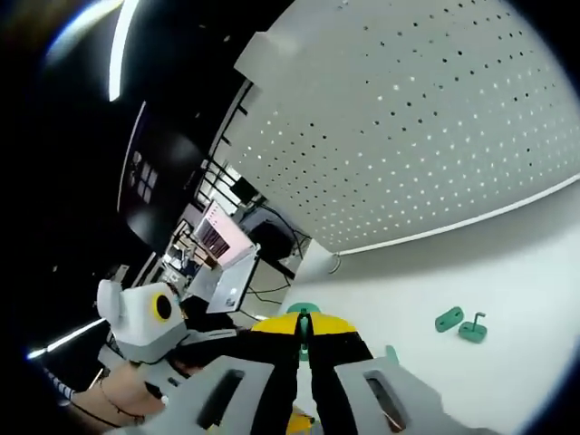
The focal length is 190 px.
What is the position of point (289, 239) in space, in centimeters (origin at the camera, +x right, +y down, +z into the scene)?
(-17.6, 24.7, 279.0)

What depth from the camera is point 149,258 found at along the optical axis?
4.162 meters

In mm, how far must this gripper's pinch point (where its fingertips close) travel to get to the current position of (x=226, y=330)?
139

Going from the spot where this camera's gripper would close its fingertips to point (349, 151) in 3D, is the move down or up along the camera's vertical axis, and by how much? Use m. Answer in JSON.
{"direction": "up", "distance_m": 0.160}

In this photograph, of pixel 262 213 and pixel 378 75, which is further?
pixel 262 213

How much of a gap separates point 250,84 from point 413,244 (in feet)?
12.921

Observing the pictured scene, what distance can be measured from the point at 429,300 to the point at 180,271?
5.367m

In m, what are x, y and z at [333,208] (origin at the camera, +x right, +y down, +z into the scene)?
(0.063, -0.027, 0.372)

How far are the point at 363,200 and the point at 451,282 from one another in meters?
0.208

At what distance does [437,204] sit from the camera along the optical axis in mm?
256

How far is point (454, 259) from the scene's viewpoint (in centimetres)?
23.5

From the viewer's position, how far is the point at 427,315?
216 millimetres

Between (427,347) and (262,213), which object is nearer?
(427,347)

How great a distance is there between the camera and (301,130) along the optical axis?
26.7 centimetres

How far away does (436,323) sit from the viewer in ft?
0.630

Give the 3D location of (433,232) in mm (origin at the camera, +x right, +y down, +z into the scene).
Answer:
(249, 18, 301)

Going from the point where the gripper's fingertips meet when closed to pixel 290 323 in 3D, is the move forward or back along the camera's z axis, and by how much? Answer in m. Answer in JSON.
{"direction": "back", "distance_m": 0.041}

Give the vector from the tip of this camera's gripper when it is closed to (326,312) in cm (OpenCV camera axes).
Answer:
(4.4, 14.1, 25.9)

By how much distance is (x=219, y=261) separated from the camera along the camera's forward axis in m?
0.848

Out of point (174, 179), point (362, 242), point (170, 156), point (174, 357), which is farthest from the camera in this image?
point (174, 179)

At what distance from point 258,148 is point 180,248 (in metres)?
5.327

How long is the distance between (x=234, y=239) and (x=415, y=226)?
0.612 meters

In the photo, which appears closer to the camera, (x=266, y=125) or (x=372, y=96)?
(x=372, y=96)

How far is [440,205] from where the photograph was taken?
25.3 cm

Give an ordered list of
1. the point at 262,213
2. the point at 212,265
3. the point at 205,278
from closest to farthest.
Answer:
1. the point at 262,213
2. the point at 205,278
3. the point at 212,265

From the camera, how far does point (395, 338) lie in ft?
0.758

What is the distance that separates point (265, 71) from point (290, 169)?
2.756 meters
